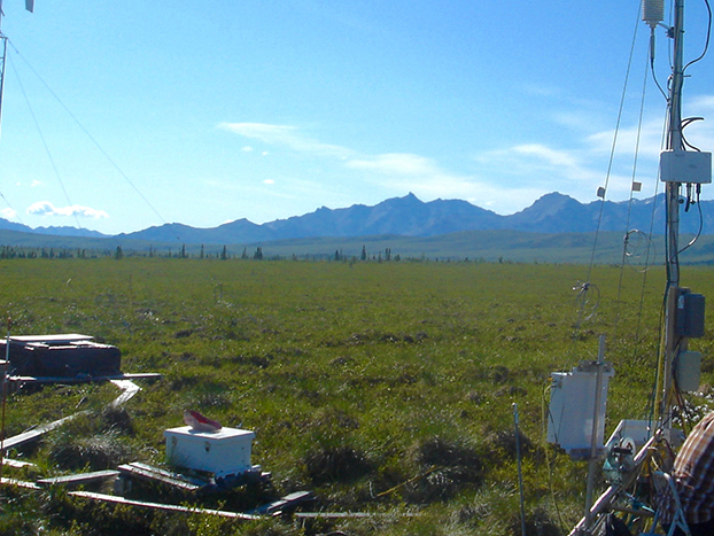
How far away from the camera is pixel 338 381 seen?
45.3 feet

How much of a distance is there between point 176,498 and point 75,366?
21.7 ft

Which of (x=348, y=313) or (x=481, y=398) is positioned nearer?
(x=481, y=398)

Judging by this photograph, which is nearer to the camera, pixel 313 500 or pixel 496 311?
pixel 313 500

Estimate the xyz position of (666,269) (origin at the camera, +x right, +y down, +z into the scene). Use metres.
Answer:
(2.79, 0.01, 6.98)

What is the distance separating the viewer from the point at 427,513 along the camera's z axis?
290 inches

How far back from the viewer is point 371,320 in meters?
26.2

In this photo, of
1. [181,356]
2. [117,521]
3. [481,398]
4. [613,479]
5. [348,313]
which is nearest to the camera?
[613,479]

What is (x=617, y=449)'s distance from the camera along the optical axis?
5.89 m

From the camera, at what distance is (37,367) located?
1307cm

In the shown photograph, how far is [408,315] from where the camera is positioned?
28862 mm

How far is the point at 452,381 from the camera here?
46.7 ft

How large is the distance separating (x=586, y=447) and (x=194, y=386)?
8.10m

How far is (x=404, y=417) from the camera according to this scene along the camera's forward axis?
35.4 feet

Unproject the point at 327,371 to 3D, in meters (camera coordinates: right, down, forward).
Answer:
(-0.56, 1.98, 15.04)

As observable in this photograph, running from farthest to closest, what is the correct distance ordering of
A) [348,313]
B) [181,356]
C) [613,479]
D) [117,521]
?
[348,313], [181,356], [117,521], [613,479]

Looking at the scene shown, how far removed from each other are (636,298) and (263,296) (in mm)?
19986

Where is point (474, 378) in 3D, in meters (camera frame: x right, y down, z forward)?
(2.21, 2.07, 14.67)

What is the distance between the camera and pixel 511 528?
697 centimetres

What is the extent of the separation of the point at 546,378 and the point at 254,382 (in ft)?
17.4

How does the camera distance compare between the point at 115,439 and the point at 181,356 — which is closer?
the point at 115,439

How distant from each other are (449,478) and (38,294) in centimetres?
2995

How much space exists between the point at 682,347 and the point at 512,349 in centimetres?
1245
